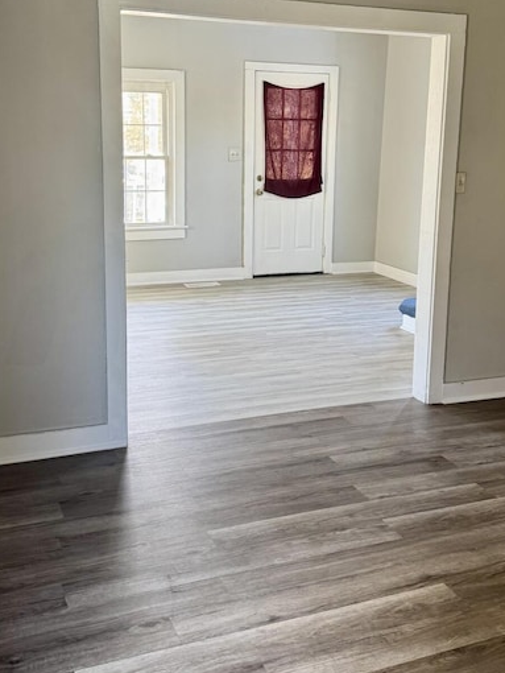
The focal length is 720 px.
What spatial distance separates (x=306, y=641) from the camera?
2.23m

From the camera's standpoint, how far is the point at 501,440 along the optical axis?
3698mm

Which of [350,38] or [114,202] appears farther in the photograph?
[350,38]

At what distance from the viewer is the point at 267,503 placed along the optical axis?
9.89ft

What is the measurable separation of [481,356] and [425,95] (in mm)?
3704

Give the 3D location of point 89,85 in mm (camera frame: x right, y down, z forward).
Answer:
(-712, -1093, 3061)

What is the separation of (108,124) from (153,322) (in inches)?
109

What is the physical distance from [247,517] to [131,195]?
4.84 metres

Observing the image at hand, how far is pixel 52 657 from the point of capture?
2.13 meters

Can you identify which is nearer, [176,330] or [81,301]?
[81,301]

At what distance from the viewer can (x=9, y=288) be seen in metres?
3.15

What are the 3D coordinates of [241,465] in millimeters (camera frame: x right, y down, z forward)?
(-49, 576, 3349)

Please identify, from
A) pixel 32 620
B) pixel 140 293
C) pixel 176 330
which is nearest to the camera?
pixel 32 620

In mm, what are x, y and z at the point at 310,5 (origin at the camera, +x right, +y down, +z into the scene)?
(276, -1571, 3325)

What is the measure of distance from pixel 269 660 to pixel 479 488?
1.42 m

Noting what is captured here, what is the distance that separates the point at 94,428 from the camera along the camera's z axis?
345 centimetres

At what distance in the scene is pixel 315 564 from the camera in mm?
2614

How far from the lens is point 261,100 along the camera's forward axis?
7.25 meters

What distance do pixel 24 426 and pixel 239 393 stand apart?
1.32 metres

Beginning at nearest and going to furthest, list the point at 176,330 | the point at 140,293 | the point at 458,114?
1. the point at 458,114
2. the point at 176,330
3. the point at 140,293

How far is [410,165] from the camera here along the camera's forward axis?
7329mm

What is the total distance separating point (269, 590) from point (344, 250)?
19.2 ft

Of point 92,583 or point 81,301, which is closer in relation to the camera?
point 92,583
